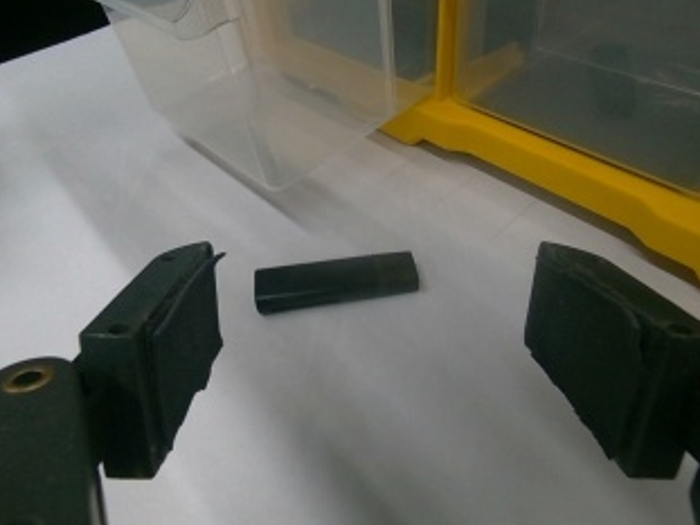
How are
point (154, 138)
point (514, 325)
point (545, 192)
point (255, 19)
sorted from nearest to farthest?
point (255, 19) < point (514, 325) < point (545, 192) < point (154, 138)

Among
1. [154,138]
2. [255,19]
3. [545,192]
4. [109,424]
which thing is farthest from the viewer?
[154,138]

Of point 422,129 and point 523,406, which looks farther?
point 422,129

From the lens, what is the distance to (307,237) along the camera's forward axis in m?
0.210

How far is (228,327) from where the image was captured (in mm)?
180

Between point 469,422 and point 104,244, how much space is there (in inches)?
6.81

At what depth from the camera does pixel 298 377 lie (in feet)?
0.537

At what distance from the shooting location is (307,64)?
6.76 inches

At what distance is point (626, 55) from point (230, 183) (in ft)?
0.564

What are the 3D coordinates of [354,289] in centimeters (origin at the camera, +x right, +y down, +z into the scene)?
(0.2, 1.0, 17.9)

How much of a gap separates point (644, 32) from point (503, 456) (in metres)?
0.137

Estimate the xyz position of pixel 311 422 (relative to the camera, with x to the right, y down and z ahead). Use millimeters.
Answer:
(-12, 50, 153)

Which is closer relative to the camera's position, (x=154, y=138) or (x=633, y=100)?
(x=633, y=100)

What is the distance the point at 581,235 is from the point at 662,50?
0.070m

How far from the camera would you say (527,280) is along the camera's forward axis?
0.183 m

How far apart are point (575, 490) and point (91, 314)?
178 mm

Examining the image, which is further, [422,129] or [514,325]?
[422,129]

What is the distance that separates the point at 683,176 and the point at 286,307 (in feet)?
0.470

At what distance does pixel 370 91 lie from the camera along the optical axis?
201mm

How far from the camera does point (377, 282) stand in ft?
0.590

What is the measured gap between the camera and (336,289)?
0.179 metres

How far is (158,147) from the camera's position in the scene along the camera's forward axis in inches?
10.63

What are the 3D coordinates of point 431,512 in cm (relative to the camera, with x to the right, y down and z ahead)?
(2.2, 6.7, 13.2)
